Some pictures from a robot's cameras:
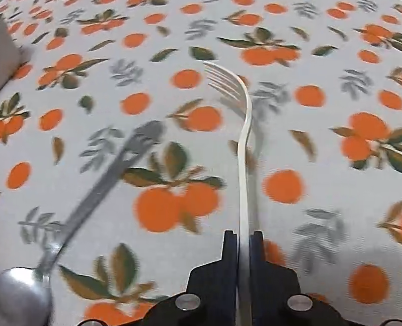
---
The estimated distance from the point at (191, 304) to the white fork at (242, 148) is 9.9 cm.
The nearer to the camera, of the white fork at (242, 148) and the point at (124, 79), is the white fork at (242, 148).
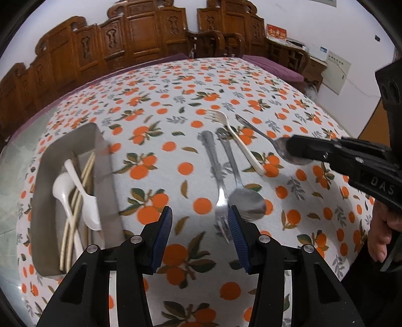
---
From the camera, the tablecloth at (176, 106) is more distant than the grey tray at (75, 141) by 10.3 cm.
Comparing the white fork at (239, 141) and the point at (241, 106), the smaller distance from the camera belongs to the white fork at (239, 141).
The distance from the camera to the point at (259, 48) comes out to 107.7 cm.
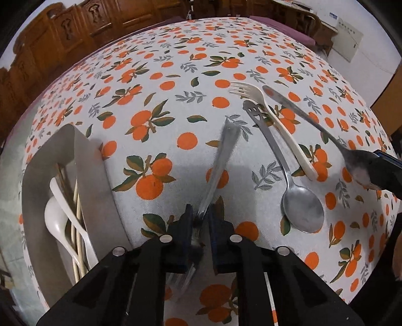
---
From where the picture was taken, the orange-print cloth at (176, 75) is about 20.1 cm away.
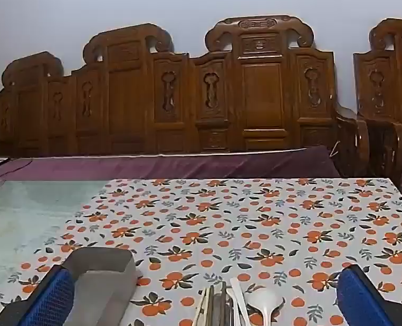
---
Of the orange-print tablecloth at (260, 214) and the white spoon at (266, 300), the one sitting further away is the orange-print tablecloth.
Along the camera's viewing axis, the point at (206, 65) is 154.9 cm out.
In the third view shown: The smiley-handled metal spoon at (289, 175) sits 13.6 cm from the camera.
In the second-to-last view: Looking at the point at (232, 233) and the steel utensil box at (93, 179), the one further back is the steel utensil box at (93, 179).
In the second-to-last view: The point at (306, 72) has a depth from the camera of 20.7 cm.
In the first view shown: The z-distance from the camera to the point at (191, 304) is 7.8 cm.
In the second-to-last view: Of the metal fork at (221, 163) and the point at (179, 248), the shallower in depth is the point at (179, 248).
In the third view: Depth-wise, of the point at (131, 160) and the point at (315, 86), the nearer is the point at (131, 160).
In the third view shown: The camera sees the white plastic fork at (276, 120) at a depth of 14.8 cm.
